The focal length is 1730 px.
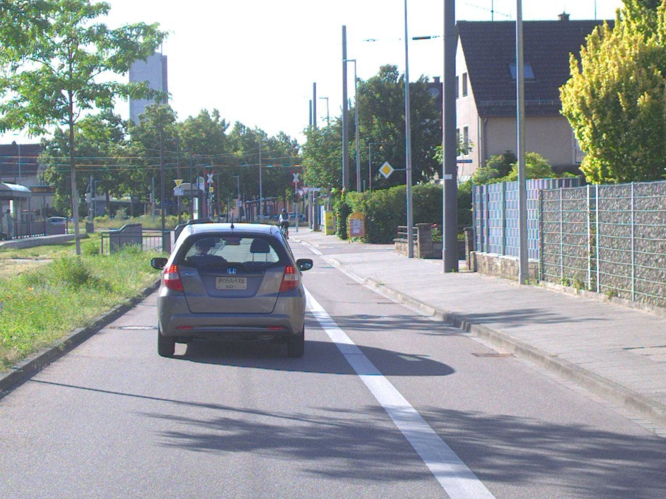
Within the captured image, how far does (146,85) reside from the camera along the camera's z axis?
113ft

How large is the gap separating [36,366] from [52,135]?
17.2 metres

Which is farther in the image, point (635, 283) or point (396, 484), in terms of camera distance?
point (635, 283)

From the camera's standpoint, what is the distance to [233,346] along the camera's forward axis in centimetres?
1882

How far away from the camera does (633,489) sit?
10.5 m

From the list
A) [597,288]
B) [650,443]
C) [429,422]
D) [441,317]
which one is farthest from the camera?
[597,288]

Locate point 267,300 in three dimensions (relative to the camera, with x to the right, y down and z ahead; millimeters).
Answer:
(-703, 540, 18487)

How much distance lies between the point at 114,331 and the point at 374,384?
7.80 meters

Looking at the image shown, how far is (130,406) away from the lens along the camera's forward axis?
14.5 metres

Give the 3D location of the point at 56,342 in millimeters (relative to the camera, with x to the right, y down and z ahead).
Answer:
(-3103, 1040, 19335)

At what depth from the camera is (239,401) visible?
15064mm

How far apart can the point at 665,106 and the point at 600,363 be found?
13314mm

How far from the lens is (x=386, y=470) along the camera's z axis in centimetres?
1113

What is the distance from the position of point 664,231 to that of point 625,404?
10.0 m

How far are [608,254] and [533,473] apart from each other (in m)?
18.1

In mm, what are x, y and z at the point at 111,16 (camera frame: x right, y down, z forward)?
(-4083, -4280, 31870)

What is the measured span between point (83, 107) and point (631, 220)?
10494 mm

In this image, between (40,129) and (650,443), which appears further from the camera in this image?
(40,129)

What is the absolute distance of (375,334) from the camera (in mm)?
23722

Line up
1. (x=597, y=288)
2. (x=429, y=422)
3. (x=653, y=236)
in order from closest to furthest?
(x=429, y=422) < (x=653, y=236) < (x=597, y=288)

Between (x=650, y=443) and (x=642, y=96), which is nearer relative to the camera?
(x=650, y=443)

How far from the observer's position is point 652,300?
25.8 metres

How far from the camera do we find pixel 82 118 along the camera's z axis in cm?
3274
